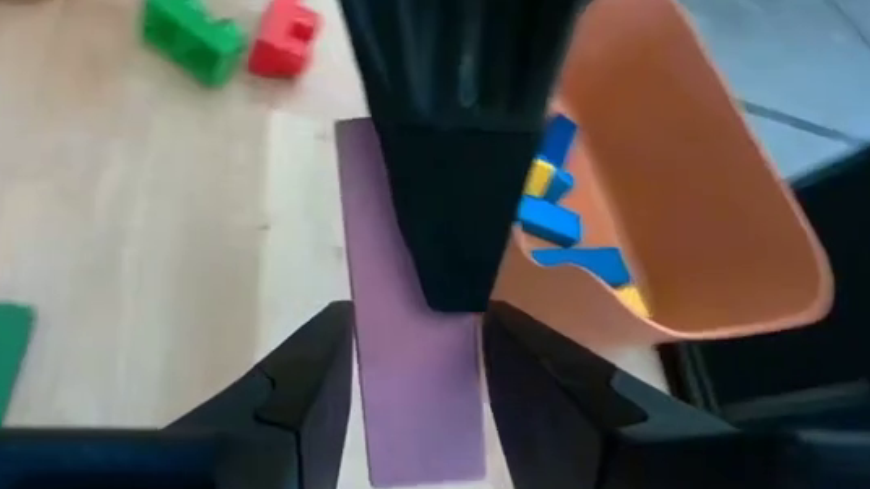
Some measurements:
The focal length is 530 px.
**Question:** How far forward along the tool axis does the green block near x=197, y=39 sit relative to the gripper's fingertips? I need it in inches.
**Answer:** 10.2

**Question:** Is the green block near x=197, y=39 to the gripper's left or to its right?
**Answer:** left

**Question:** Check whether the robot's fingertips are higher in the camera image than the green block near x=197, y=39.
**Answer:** no

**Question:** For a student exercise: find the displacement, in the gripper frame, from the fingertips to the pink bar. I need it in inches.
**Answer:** 0.0 to the left; 0.0 down; 0.3 back

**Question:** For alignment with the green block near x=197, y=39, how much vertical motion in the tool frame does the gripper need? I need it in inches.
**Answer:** 2.0 up

